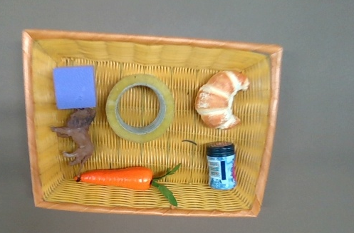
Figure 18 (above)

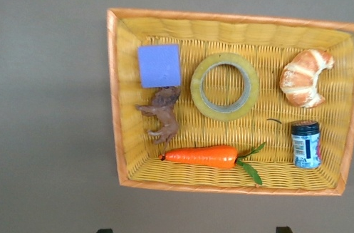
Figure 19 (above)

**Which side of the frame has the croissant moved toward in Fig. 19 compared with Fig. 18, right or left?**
Right.

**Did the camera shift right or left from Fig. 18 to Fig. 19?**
Left.

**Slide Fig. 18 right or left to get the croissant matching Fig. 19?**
Right.

